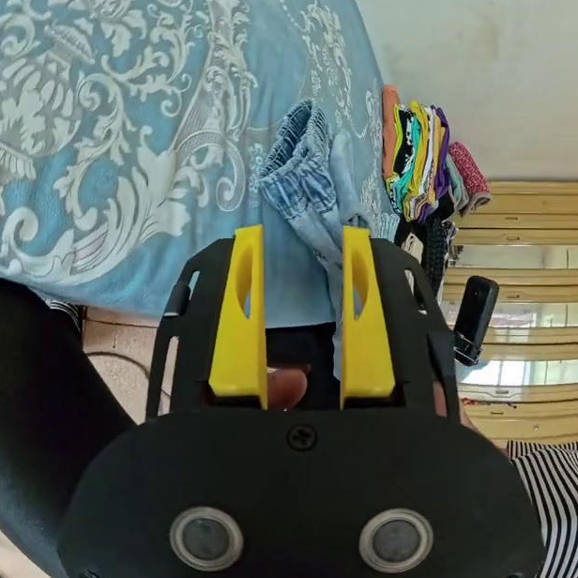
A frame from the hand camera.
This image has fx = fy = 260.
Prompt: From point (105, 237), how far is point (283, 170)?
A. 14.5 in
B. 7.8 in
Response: B

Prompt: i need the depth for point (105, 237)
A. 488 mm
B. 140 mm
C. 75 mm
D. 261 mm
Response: B

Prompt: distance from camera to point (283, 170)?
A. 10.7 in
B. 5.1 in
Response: A

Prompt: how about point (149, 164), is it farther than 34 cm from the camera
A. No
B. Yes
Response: A

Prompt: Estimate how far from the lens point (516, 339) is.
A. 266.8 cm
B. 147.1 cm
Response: B

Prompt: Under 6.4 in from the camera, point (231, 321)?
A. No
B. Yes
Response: B

